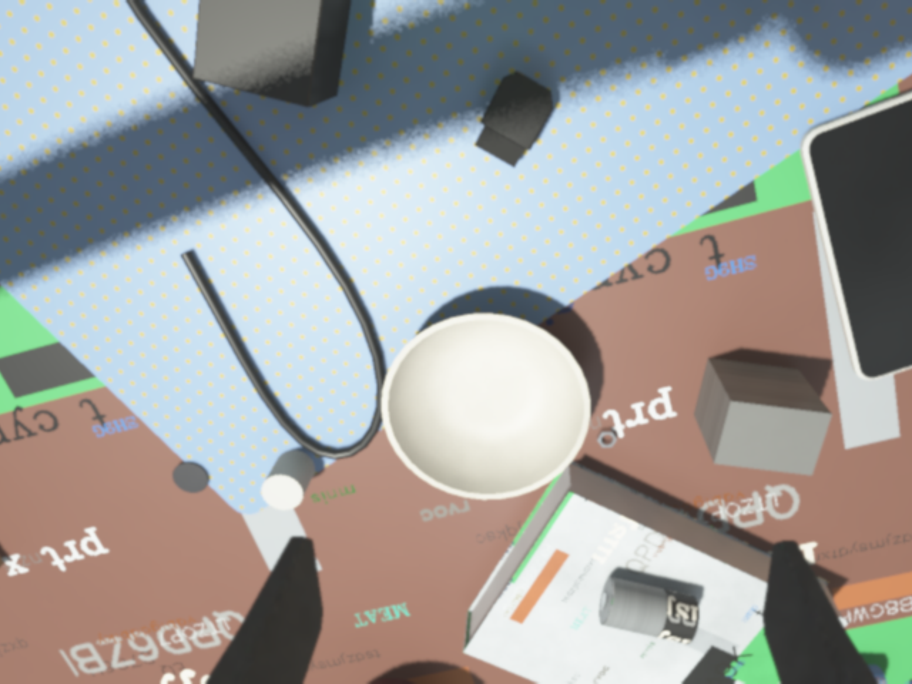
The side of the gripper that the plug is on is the left.
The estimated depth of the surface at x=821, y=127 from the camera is 36.8 cm.
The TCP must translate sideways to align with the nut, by 3.7 cm to the right.
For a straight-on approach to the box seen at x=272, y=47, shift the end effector 10.9 cm to the left and 5.2 cm up.
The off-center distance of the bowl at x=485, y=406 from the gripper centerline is 3.1 cm to the left.
